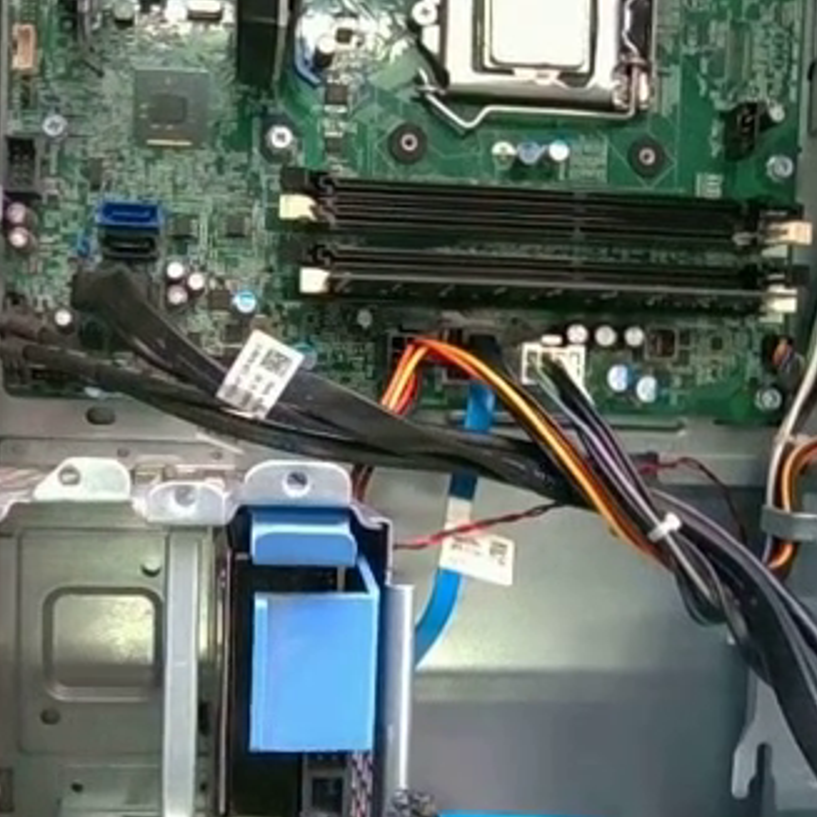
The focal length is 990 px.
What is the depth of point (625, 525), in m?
0.26
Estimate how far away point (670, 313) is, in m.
0.31
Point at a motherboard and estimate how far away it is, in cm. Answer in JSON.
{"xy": [373, 108], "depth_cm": 29.6}
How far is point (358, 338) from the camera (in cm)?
29.8
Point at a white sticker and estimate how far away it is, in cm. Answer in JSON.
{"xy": [266, 363], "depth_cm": 22.6}
